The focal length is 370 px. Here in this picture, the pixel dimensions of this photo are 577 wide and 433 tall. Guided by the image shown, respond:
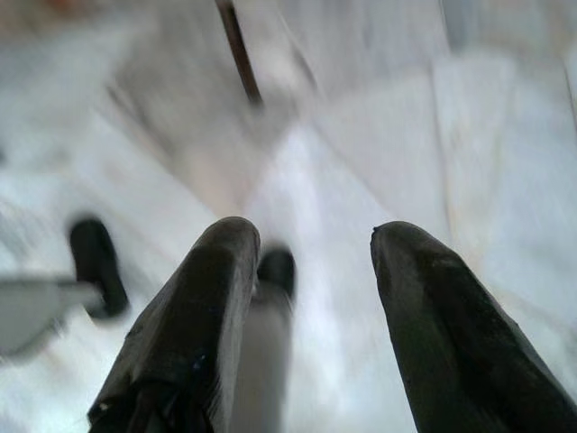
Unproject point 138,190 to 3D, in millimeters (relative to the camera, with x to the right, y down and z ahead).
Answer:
(-268, -33, 644)

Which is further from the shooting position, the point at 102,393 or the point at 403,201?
the point at 403,201

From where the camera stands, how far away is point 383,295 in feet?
0.299

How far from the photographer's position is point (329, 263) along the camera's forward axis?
650 mm

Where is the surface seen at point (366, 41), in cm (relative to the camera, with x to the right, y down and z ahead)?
(13.7, -30.1, 65.0)

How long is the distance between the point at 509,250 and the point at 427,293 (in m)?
0.700

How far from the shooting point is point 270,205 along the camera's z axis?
2.126 feet

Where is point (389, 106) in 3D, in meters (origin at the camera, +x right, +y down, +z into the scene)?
(0.179, -0.183, 0.651)

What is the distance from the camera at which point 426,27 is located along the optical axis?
65.4cm

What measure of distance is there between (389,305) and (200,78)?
63.8 centimetres

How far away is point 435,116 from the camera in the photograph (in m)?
0.653

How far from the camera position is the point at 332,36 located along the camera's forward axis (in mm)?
648

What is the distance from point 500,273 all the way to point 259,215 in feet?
1.473

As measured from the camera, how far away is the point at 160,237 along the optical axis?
0.647 meters

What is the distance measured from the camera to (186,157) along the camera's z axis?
0.645 metres

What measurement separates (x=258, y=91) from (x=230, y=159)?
126mm

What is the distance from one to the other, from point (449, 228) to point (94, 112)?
26.36 inches

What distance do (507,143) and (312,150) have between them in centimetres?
35.3

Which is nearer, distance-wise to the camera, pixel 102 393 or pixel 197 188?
pixel 102 393

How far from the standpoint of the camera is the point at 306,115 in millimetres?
648
